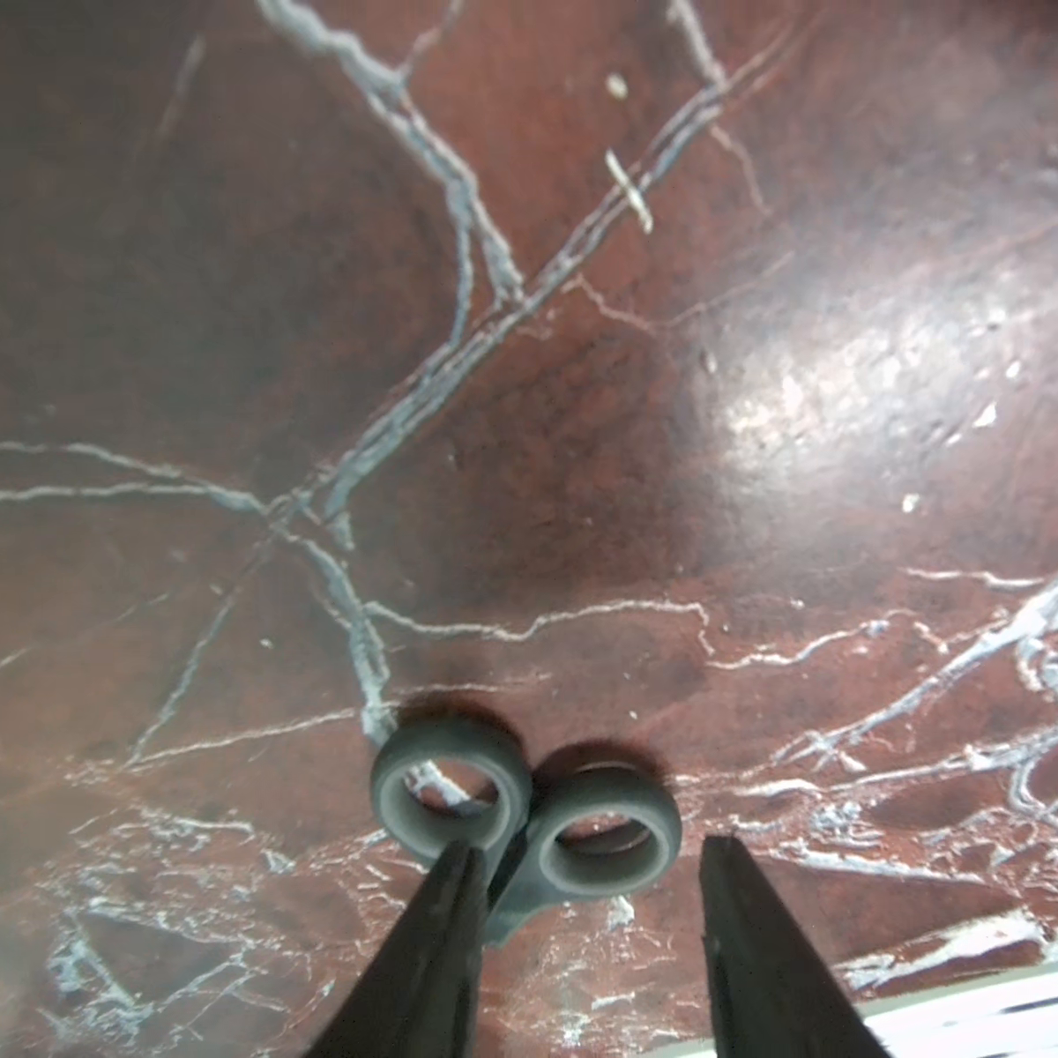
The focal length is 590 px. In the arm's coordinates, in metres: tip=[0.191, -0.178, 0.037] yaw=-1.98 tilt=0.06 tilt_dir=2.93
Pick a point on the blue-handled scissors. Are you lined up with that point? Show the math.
Blue-handled scissors: pixel (542, 868)
Where the gripper would land: (590, 725)
Offset right in the image ≈ -0.011 m
Offset up in the image ≈ -0.037 m
Image right, in the arm's axes = (cos(yaw), sin(yaw)) = (cos(-1.98), sin(-1.98)) = (-0.398, -0.917)
Image up, in the arm's axes = (-sin(yaw), cos(yaw)) = (0.917, -0.398)
Move = offset right * image right + offset up * image up = -0.011 * (-0.398, -0.917) + (-0.037) * (0.917, -0.398) = (-0.030, 0.025) m
New position = tip + move = (0.191, -0.178) + (-0.030, 0.025) = (0.161, -0.153) m
Distance to move = sqrt((-0.030)^2 + 0.025^2) = 0.039 m
Lined up (within 0.02 m)? 0.039 >= 0.02, so no
